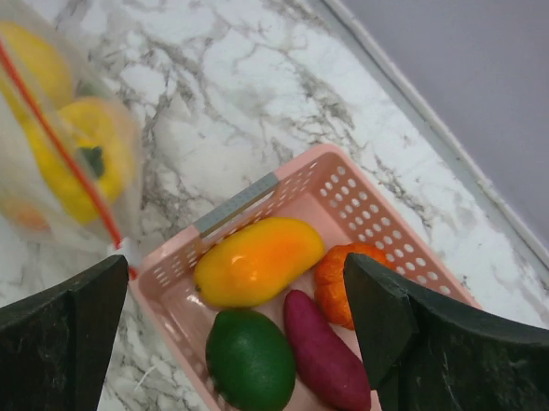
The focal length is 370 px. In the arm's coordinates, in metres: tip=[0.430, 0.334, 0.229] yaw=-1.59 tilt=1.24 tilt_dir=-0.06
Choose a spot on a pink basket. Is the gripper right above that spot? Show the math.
Pink basket: pixel (320, 189)
Going straight down, the gripper lands at: (211, 312)
Offset right in the image: about 0.106 m
Offset up in the image: about 0.120 m
Image right, in the arm's axes = (cos(yaw), sin(yaw)) = (cos(-1.59), sin(-1.59)) = (-0.019, -1.000)
Image up, in the arm's axes = (-sin(yaw), cos(yaw)) = (1.000, -0.019)
Move = offset right * image right + offset up * image up = 0.106 * (-0.019, -1.000) + 0.120 * (1.000, -0.019) = (0.118, -0.108) m
New position = tip + move = (0.430, 0.334) + (0.118, -0.108) = (0.548, 0.226) m
Distance to move = sqrt(0.118^2 + (-0.108)^2) = 0.160 m
Lined up (within 0.02 m)? 0.160 >= 0.02, so no
